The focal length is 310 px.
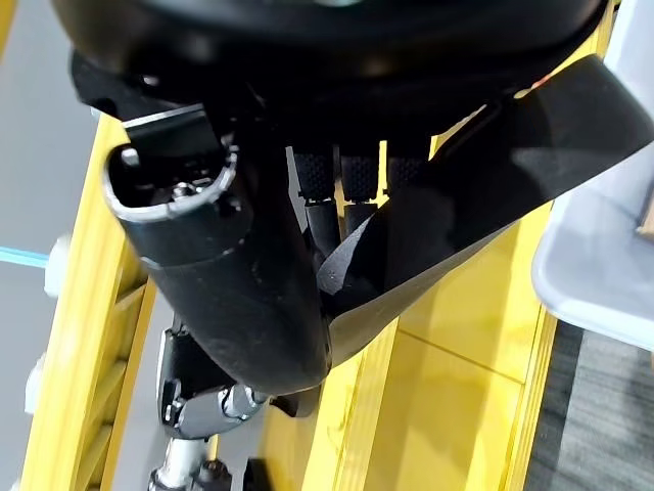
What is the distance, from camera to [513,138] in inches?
3.16

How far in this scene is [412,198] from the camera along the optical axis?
90 millimetres

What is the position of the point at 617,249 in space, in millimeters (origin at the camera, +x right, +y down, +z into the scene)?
(359, -9, 372)

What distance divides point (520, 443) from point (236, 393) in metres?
0.573

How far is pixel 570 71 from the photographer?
77mm

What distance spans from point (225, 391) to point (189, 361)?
0.061 metres

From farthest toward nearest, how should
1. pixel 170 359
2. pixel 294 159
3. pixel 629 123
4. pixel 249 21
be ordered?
pixel 170 359 > pixel 294 159 > pixel 629 123 > pixel 249 21

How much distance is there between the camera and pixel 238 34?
0.044 meters

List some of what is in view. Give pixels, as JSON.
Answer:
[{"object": "black strip", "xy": [481, 194]}]

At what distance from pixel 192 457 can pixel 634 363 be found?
800 mm

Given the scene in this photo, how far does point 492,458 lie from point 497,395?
121mm

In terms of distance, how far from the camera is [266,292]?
0.232 ft

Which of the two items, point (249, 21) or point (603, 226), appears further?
point (603, 226)

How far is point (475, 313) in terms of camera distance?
2.414 ft

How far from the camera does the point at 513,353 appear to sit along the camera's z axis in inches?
24.88

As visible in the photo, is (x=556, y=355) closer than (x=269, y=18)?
No

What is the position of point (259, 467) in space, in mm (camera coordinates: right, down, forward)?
(-166, 538, 783)

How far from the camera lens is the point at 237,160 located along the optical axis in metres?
0.058
